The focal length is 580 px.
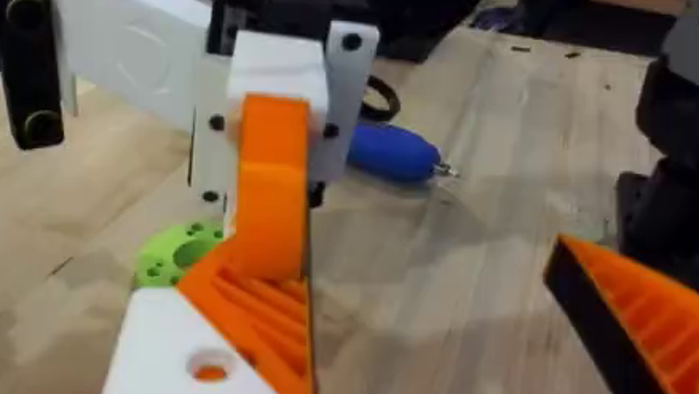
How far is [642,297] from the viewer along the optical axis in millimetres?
160

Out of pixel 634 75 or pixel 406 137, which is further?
pixel 634 75

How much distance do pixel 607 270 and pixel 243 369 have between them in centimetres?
10.5

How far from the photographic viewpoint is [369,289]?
0.424m

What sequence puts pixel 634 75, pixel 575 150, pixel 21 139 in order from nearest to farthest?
pixel 21 139, pixel 575 150, pixel 634 75

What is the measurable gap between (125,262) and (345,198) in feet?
0.652

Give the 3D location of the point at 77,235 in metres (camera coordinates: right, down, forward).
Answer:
(-0.215, 0.030, 0.439)

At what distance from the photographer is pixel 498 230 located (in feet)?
1.649

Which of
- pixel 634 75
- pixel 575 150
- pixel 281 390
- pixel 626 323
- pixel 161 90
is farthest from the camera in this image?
pixel 634 75

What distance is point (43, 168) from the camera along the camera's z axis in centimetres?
51.2

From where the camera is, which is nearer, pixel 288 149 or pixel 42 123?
pixel 288 149

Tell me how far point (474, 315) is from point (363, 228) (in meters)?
0.118

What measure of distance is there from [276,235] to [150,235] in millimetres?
320

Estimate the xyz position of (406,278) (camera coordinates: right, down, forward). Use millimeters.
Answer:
(41, 61, 438)

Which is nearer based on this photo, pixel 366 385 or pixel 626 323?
pixel 626 323

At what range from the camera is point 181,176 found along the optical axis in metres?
0.524

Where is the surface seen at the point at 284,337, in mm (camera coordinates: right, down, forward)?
(-17, 36, 147)

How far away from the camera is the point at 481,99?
0.725 meters

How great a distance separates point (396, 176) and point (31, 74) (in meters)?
0.326

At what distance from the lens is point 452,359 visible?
37.8cm

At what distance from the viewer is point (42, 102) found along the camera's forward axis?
0.970 feet

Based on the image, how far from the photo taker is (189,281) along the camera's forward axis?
0.513 feet

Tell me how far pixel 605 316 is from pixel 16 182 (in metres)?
0.490
